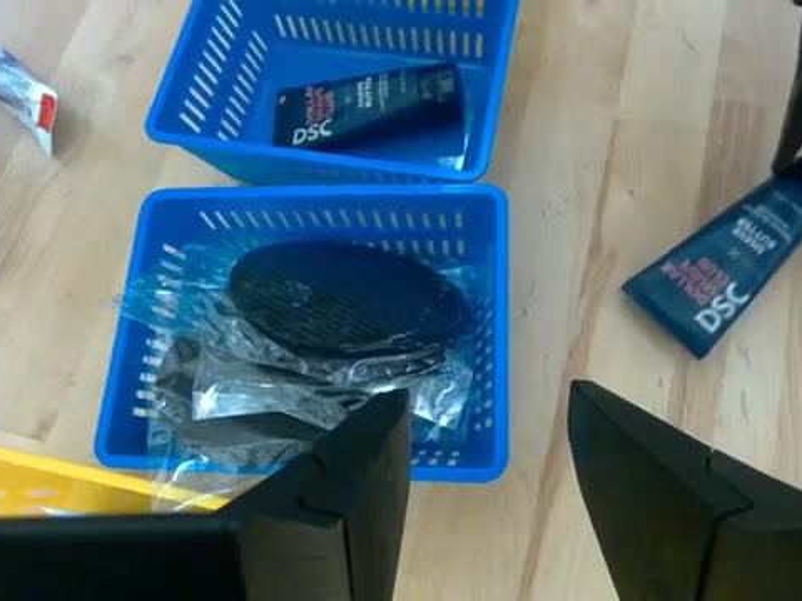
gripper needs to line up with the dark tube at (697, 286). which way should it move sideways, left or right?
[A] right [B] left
A
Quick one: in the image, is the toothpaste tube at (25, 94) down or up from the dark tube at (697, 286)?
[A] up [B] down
A
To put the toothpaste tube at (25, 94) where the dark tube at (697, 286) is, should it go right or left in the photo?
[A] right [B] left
A
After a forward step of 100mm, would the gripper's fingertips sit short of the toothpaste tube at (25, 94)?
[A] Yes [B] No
A
